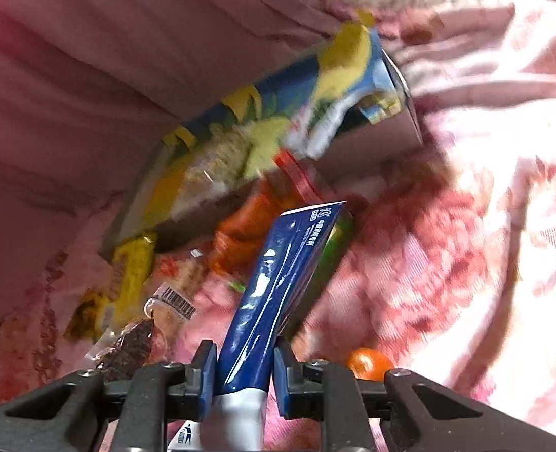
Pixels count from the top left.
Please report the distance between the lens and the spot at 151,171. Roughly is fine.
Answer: Close to 54 centimeters.
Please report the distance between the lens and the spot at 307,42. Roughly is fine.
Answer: Close to 57 centimeters.
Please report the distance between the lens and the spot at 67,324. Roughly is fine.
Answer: Close to 39 centimeters.
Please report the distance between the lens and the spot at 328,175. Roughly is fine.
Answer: Close to 30 centimeters.
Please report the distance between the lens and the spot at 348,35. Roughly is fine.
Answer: Close to 44 centimeters.
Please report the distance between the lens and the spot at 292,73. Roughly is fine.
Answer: Close to 49 centimeters.
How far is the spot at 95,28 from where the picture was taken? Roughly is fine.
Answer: The depth is 55 centimeters.
